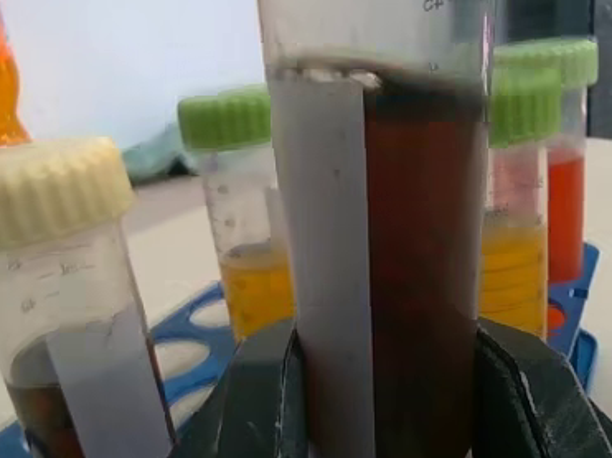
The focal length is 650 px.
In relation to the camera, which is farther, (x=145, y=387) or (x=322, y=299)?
(x=145, y=387)

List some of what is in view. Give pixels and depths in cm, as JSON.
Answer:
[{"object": "cream-capped brown tube", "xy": [388, 364], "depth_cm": 7.9}]

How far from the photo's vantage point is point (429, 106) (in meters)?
0.072

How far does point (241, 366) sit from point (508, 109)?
0.084 m

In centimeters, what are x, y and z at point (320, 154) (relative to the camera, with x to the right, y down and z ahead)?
(0.2, -0.8, 7.5)

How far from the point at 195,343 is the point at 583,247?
0.131 meters

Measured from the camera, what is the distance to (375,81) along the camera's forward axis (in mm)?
71

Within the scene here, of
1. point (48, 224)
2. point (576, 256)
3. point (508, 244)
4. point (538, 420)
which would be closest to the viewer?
point (538, 420)

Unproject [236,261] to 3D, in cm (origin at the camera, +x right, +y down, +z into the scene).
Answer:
(-1.8, 0.9, 17.4)

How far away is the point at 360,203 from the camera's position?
0.075m

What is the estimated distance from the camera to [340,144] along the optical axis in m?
0.074

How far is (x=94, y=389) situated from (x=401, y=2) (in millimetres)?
86

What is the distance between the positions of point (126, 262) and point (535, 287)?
9.4 cm

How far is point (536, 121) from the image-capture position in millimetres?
134

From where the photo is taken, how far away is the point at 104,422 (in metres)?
0.119

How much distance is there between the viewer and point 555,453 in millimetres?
62

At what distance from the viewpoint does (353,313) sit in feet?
0.258

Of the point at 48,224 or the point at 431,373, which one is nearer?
the point at 431,373
